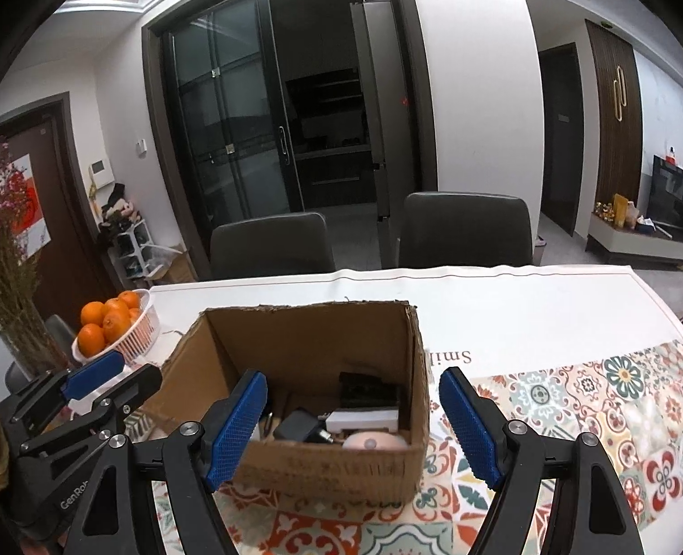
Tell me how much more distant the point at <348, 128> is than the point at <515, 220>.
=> approx. 229 cm
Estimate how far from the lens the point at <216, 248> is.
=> approx. 74 cm
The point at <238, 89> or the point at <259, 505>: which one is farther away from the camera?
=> the point at <238, 89>
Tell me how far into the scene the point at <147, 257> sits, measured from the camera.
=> approx. 157 cm
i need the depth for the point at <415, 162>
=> approx. 141 cm
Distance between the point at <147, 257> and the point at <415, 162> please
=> approx. 181 cm
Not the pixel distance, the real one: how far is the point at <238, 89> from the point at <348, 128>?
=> approx. 197 cm
